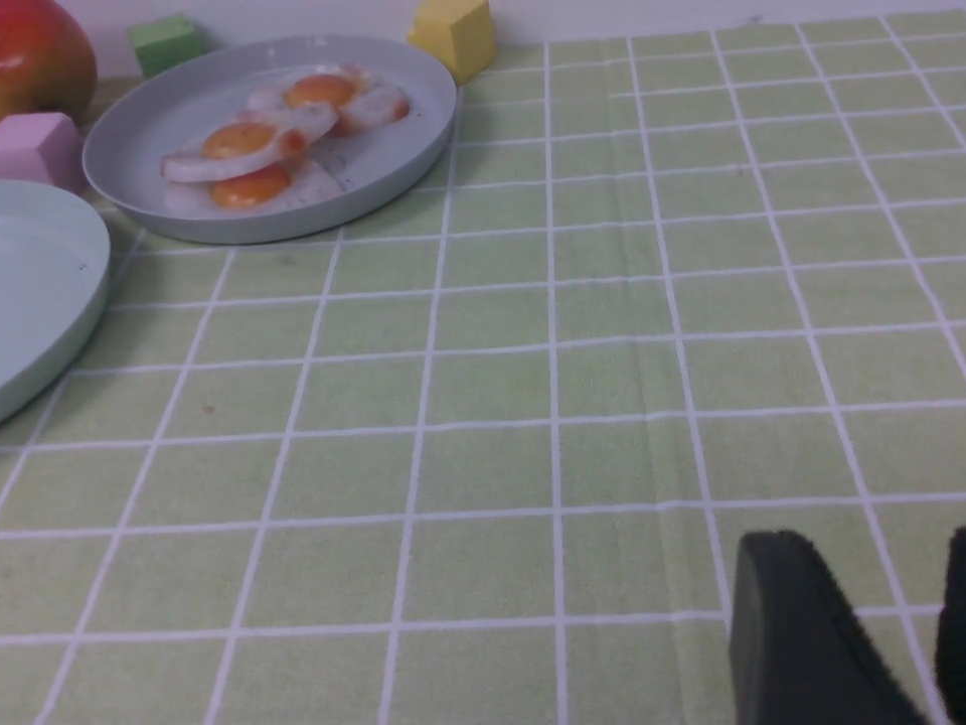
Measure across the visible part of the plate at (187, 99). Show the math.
Physical size ≈ 18.3 cm
Edges: (88, 177), (456, 103)
Apparent size = √((456 − 88)² + (177 − 103)²) = 375 px
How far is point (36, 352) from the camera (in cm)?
34.1
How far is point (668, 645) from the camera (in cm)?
25.5
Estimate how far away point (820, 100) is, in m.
0.463
